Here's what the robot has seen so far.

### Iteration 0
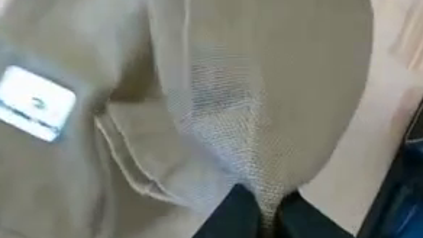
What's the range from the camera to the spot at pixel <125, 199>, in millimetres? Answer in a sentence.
It's 312mm away.
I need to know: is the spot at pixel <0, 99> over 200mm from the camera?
yes
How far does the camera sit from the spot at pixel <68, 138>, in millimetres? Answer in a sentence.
The spot at pixel <68, 138> sits about 314mm away.
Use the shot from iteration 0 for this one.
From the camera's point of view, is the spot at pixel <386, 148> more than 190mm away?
yes

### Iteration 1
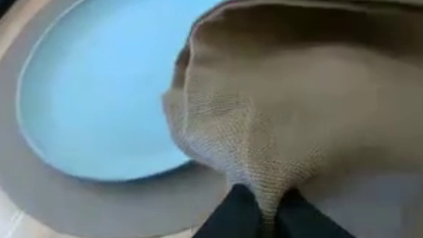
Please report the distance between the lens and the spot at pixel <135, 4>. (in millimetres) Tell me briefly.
526mm, roughly.
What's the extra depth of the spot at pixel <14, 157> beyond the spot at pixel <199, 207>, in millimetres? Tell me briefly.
Close to 76mm.
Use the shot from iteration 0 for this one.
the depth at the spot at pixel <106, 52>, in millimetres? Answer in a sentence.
Its depth is about 332mm.

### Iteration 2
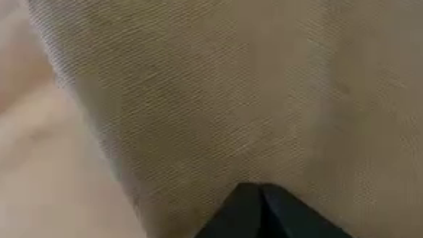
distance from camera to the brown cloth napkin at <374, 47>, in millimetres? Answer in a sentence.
It's about 102mm away.
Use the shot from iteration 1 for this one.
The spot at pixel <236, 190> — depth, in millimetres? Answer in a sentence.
Its depth is about 101mm.

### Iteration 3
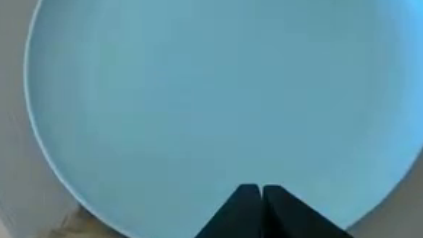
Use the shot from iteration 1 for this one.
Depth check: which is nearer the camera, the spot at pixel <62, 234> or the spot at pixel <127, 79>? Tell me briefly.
The spot at pixel <62, 234>, by the look of it.
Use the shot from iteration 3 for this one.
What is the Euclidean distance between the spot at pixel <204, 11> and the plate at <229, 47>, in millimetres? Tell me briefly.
Around 32mm.
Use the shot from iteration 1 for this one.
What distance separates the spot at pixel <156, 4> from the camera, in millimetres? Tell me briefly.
Roughly 518mm.
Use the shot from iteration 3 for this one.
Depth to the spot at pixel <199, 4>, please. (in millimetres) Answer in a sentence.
Its depth is about 323mm.
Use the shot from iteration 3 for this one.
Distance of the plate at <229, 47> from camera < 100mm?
no
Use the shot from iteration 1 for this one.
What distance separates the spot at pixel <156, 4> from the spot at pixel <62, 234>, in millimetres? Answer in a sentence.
I'd say 262mm.
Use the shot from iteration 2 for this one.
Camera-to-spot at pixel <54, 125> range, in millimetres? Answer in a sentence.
It's about 114mm away.
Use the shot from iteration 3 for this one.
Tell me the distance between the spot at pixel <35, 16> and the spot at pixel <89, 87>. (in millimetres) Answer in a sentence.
They're about 63mm apart.
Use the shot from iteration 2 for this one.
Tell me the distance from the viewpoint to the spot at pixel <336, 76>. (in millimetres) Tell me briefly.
Maybe 103mm.
